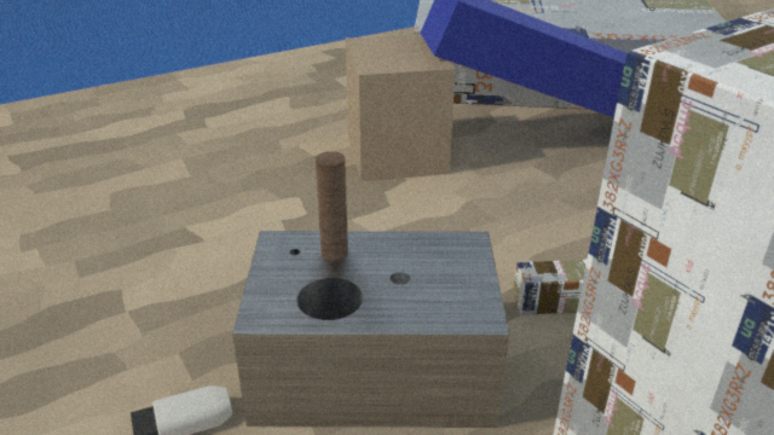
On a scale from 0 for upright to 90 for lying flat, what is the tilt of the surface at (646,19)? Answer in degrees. 90
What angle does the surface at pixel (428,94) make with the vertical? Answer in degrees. 0
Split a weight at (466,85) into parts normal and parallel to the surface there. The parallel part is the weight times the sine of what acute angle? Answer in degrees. 90
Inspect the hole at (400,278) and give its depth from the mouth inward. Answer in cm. 0.3
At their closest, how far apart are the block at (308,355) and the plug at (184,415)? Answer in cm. 0.6
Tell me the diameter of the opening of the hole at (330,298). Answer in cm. 2.7
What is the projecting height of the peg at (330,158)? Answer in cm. 4.8
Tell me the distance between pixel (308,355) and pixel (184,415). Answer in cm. 6.2
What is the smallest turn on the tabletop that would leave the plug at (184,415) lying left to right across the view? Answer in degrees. 22
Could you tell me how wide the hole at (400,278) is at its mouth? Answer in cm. 0.9
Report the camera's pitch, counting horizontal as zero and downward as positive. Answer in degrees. 33
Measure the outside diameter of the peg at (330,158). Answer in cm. 1.2
